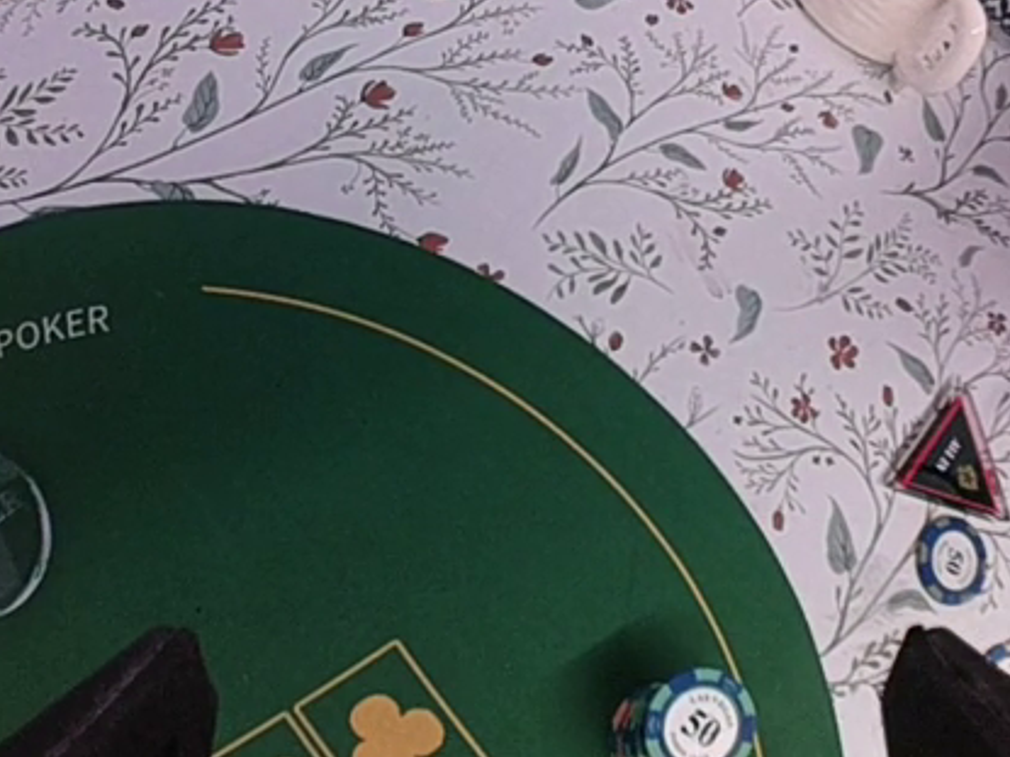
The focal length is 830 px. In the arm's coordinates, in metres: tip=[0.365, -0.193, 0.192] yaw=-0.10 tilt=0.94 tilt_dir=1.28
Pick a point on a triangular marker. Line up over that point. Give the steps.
Triangular marker: pixel (950, 468)
Going straight down, the gripper lands at: (414, 663)
Gap right in the picture ≈ 0.228 m
Gap up in the picture ≈ 0.073 m
Picture right, in the arm's axes = (cos(yaw), sin(yaw)) = (cos(-0.10), sin(-0.10)) = (0.995, -0.100)
Picture up, in the arm's axes = (-sin(yaw), cos(yaw)) = (0.100, 0.995)
Move = gap right × picture right + gap up × picture up = 0.228 × (0.995, -0.100) + 0.073 × (0.100, 0.995) = (0.234, 0.050) m
Goal = tip + move = (0.365, -0.193) + (0.234, 0.050) = (0.599, -0.143) m
Distance to move = √(0.234² + 0.050²) = 0.239 m
Lined up already (within 0.02 m)? 0.239 ≥ 0.02, so no
